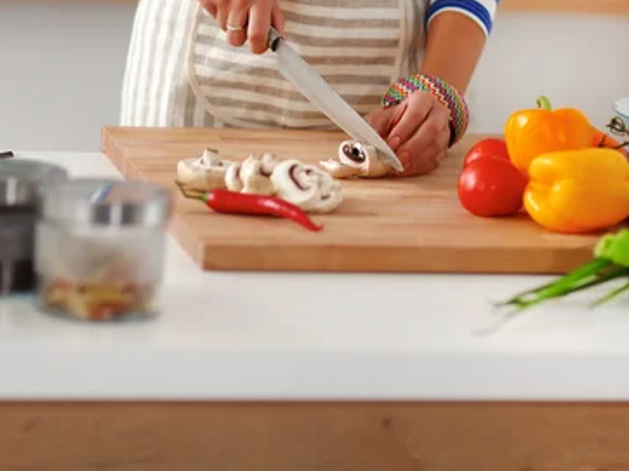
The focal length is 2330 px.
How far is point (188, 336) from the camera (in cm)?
176.0
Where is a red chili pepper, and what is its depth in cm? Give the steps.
Pixel: (251, 205)
Opposite edges: (178, 185), (320, 226)
Size in pixels = sqrt((320 - 178)**2 + (226 - 185)**2) = 148 px
Physical size ~ 12.9 cm
Distance from the camera = focal length * physical size / size in pixels = 2330 * 12.9 / 148 = 203.1 cm
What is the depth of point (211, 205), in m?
2.033
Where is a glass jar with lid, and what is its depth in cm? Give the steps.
Pixel: (101, 249)
Opposite edges: (80, 318), (122, 181)
Size in pixels = sqrt((122 - 80)**2 + (318 - 181)**2) = 143 px
Physical size ~ 10.8 cm
Distance from the camera = focal length * physical size / size in pixels = 2330 * 10.8 / 143 = 176.0 cm
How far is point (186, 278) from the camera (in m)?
1.914
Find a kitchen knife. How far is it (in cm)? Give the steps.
Pixel: (327, 98)
Opposite edges: (268, 39), (400, 171)
Size in pixels = sqrt((400 - 268)**2 + (171 - 39)**2) = 187 px
Physical size ~ 18.1 cm
Distance from the camera = focal length * physical size / size in pixels = 2330 * 18.1 / 187 = 225.5 cm
